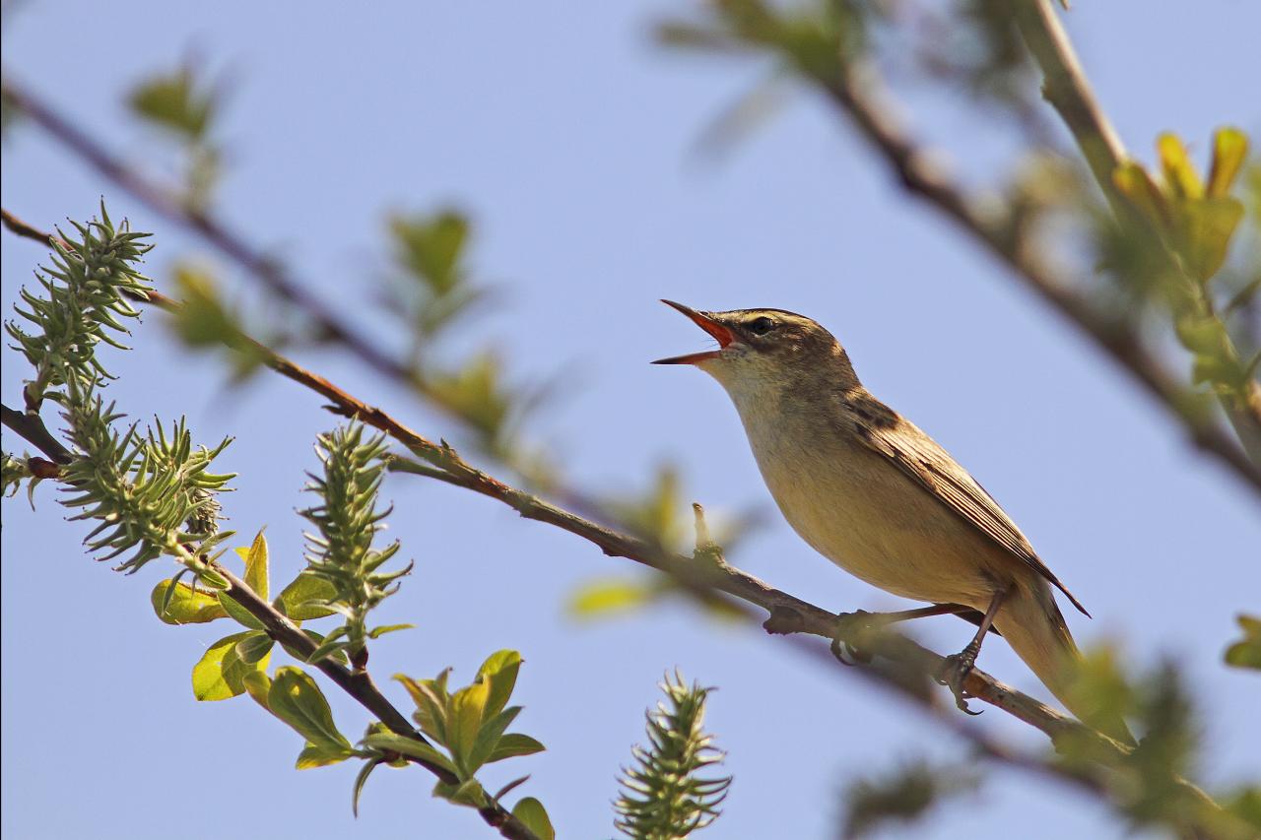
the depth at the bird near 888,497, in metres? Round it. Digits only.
0.34
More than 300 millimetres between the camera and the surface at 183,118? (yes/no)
No.
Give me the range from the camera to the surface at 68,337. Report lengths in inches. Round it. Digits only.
8
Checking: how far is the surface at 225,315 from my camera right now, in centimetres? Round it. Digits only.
17
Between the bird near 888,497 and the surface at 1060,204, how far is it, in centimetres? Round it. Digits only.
18
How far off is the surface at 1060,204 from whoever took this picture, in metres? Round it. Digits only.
0.16
